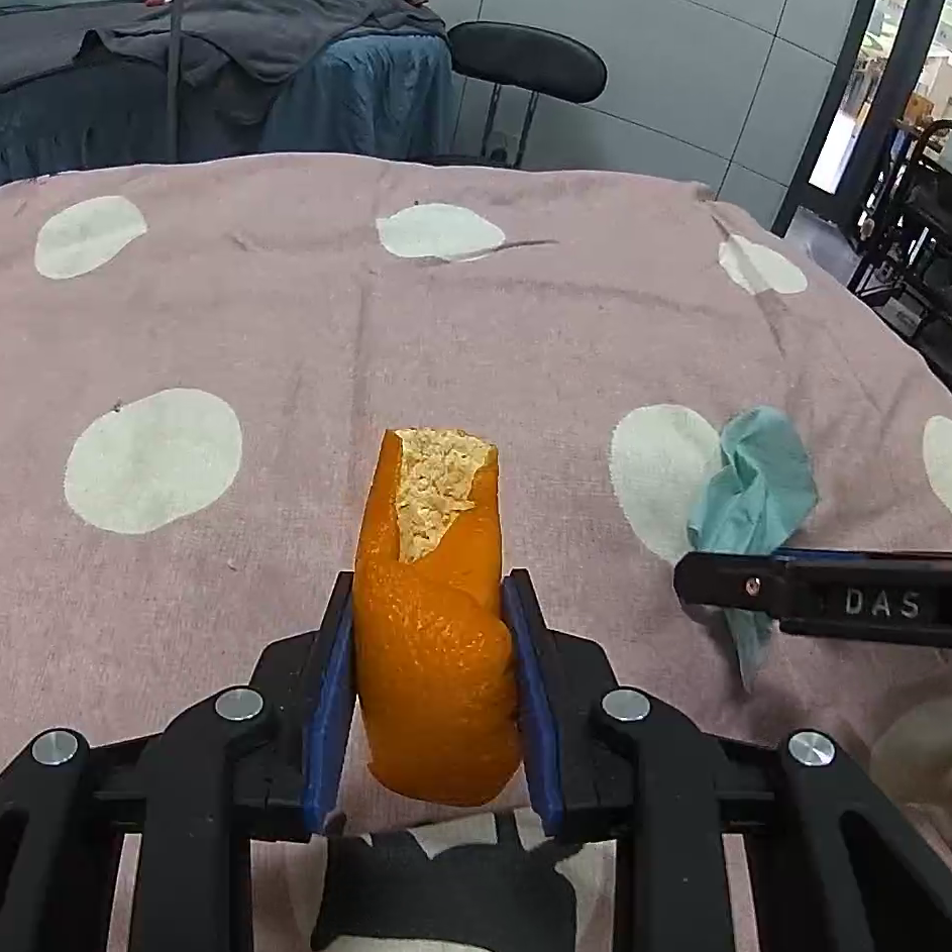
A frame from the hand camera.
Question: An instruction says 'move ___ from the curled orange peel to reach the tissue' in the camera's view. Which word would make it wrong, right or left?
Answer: left

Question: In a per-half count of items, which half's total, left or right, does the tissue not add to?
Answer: left

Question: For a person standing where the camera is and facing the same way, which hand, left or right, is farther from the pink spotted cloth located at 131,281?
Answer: right

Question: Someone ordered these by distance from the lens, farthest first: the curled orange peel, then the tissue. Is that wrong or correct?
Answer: wrong

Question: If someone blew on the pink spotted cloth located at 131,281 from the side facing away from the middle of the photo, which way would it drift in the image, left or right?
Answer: right

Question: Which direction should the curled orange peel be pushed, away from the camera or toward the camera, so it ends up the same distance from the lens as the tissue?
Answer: away from the camera

